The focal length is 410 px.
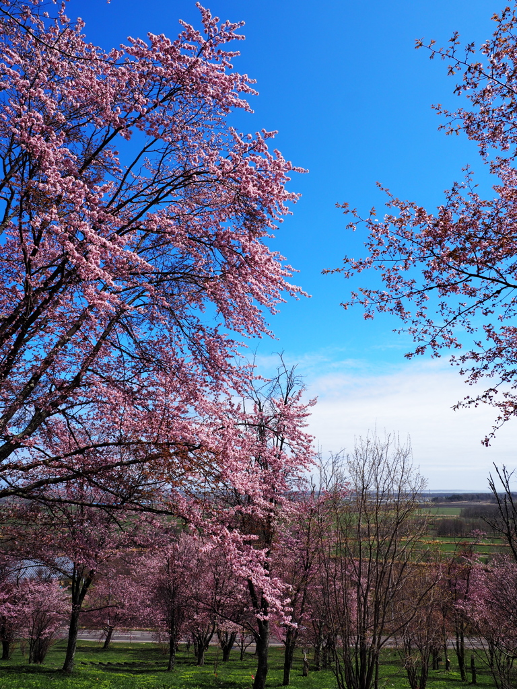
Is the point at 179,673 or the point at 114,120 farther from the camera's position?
the point at 179,673

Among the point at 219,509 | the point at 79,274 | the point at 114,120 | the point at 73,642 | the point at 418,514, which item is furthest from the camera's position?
the point at 73,642

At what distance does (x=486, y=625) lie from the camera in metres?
12.1

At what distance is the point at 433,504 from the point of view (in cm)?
1002

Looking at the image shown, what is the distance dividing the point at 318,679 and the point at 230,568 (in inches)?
575

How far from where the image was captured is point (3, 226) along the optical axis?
6977mm

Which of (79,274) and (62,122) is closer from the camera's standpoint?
(79,274)

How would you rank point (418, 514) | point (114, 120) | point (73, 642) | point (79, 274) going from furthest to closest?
point (73, 642) > point (418, 514) > point (114, 120) > point (79, 274)

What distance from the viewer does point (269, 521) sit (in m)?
13.7

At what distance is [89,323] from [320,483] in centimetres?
494

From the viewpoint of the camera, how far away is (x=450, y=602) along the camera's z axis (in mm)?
23172

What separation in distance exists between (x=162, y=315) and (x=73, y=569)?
1494 centimetres

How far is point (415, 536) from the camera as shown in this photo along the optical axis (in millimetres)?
6918

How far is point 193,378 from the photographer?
837 centimetres

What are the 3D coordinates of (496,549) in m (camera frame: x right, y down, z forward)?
(22.27, 19.18, 38.81)

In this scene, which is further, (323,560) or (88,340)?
(88,340)

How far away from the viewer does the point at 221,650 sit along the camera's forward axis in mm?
32344

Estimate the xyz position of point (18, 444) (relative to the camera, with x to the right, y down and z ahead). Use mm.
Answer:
(-3827, 1594, 6613)

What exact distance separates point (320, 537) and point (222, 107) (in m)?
8.27

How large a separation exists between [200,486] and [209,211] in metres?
5.11

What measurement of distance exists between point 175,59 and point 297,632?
20.7 meters

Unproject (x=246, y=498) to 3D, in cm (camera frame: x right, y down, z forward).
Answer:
(-38, 496, 1338)

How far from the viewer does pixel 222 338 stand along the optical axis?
8.52 meters
